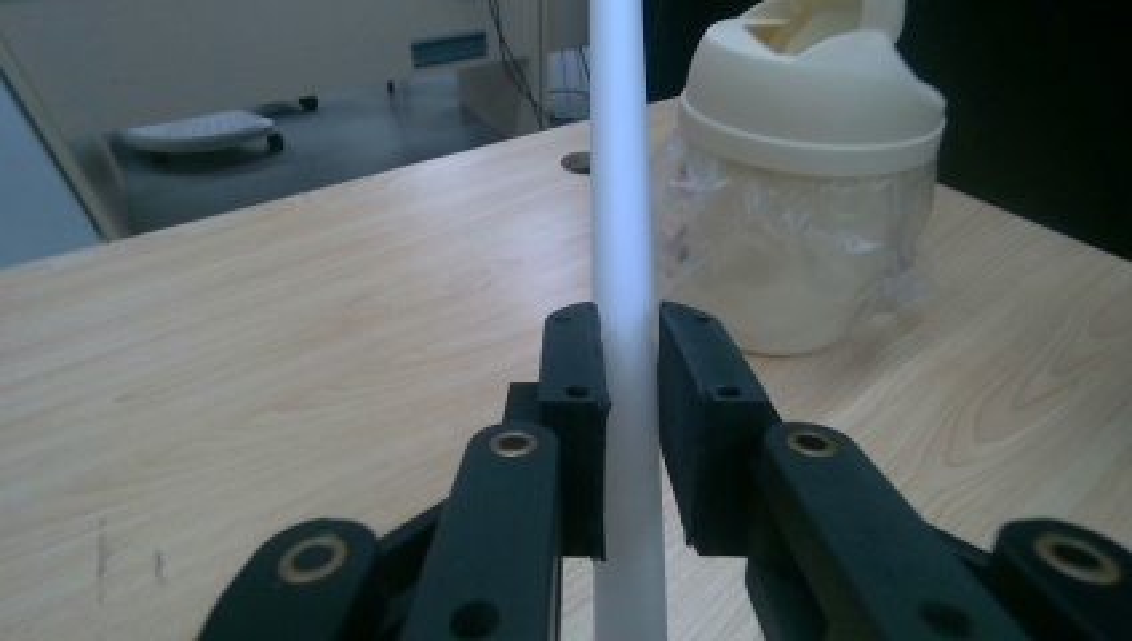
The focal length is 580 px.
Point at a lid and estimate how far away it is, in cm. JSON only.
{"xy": [807, 100], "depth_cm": 25.6}
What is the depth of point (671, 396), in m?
0.09
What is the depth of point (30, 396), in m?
0.32
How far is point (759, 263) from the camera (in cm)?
30.2
